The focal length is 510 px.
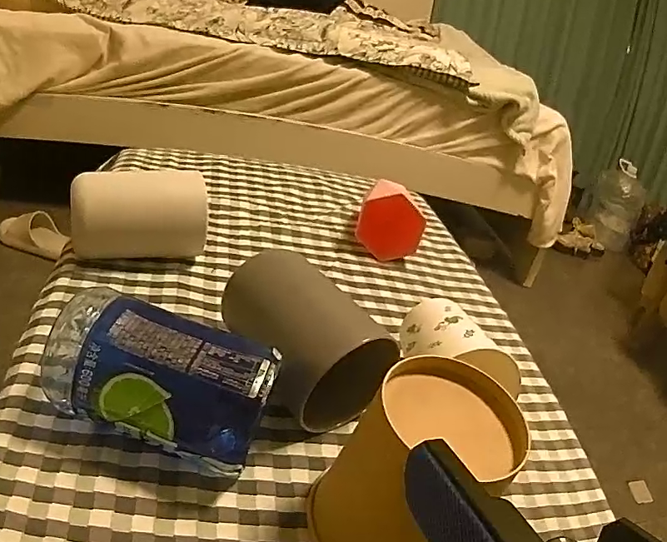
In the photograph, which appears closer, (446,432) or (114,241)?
(446,432)

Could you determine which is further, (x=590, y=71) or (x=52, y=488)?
(x=590, y=71)

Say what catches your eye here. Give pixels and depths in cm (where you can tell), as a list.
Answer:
- white printed cup (450, 335): 30.6 cm
- tan paper cup (368, 483): 19.8 cm
- grey cup (309, 339): 26.6 cm
- blue-labelled water bottle (159, 385)
- red cup (392, 220): 47.6 cm
- bed (255, 85): 128.7 cm

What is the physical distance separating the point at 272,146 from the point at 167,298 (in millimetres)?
1062

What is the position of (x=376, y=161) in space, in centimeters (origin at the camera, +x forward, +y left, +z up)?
(142.9, -13.0, 30.6)

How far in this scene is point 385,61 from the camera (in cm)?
131.8

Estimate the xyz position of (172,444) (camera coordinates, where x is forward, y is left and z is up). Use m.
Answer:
(0.216, 0.071, -0.079)

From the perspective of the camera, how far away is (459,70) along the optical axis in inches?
52.75

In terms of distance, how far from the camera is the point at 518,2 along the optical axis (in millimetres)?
2708

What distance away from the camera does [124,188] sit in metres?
0.35

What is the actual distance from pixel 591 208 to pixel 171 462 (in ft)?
9.33

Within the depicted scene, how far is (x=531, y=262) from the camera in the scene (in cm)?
172.1

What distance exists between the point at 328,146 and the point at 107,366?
1235 mm

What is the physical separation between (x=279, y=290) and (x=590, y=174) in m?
3.61

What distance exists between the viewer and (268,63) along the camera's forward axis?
127.1 centimetres

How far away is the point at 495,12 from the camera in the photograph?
2.72 metres

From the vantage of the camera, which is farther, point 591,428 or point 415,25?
point 415,25

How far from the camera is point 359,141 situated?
139.1 centimetres
